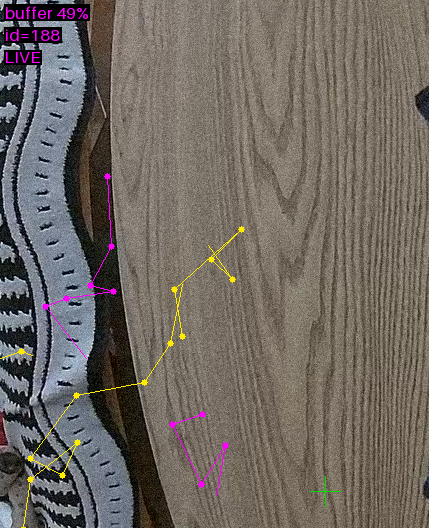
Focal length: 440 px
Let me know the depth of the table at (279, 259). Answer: About 9.8 inches
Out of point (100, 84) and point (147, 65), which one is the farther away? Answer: Point (100, 84)
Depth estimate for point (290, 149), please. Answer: About 9.2 inches
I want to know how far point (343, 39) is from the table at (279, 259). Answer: About 5.1 inches
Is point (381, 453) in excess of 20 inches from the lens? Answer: No
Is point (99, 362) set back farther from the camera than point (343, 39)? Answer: Yes
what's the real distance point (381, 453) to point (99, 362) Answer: About 27.8 inches
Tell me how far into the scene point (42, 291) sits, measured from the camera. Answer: About 30.8 inches
